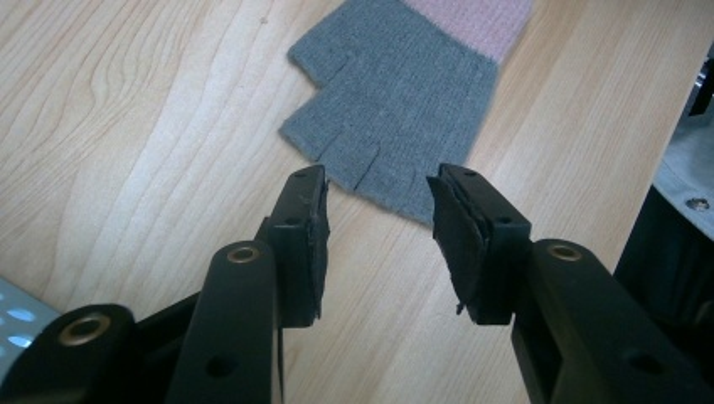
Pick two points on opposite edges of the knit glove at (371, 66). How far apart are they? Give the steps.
Physical span ≈ 10.5 cm
Edge pixels: (304, 38), (483, 115)
Apparent span = √((483 - 304)² + (115 - 38)²) = 195 px
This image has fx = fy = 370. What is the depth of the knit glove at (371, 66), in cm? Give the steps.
Distance from the camera = focal length · physical span / apparent span = 370 · 10.5 / 195 = 19.9 cm
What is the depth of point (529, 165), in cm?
20.2
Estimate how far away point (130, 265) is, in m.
0.169
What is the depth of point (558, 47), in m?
0.219
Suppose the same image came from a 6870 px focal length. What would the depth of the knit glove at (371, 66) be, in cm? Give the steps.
Distance from the camera = focal length · physical span / apparent span = 6870 · 10.5 / 195 = 369.9 cm
